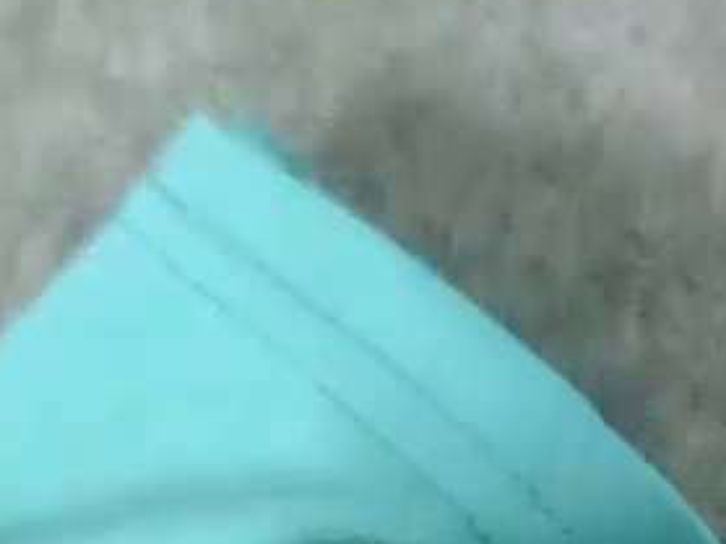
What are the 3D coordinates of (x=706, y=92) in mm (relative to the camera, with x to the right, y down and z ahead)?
(63, -33, 213)

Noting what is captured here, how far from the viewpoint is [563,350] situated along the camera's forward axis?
0.203 meters

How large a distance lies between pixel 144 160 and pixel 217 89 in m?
0.018

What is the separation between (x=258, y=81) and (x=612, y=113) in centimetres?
6.3

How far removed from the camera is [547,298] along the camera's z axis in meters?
0.205

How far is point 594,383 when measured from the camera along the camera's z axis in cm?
20.2

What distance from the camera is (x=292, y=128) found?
214 millimetres

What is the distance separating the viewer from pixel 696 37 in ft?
0.705

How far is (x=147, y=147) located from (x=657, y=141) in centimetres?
9.0

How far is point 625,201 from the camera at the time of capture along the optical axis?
8.21 inches

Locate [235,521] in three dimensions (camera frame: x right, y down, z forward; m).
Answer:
(-0.016, 0.032, 0.151)

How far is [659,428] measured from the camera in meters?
0.199

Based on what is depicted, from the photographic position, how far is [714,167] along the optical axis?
0.209 m

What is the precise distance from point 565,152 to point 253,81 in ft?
0.186

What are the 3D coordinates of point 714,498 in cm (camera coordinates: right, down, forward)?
(6.1, 3.9, 19.6)

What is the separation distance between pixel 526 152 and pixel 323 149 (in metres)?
0.036

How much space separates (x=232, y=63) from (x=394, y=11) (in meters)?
0.030

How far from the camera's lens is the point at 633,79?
8.41 inches
